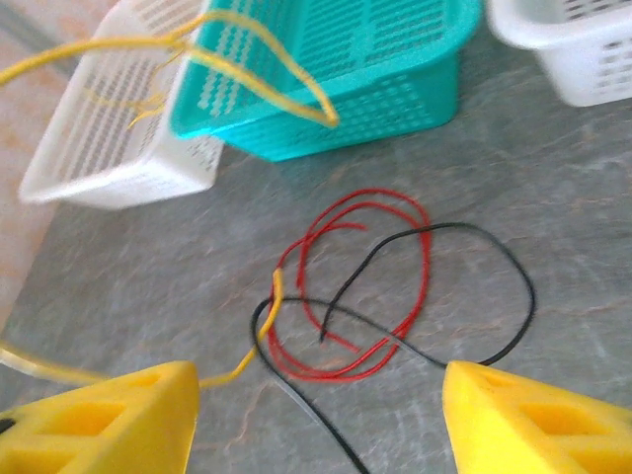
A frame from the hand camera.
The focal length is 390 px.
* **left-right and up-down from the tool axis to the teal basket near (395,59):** right: 1.8in, up: 2.6in
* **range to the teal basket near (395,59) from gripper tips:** 8.0in
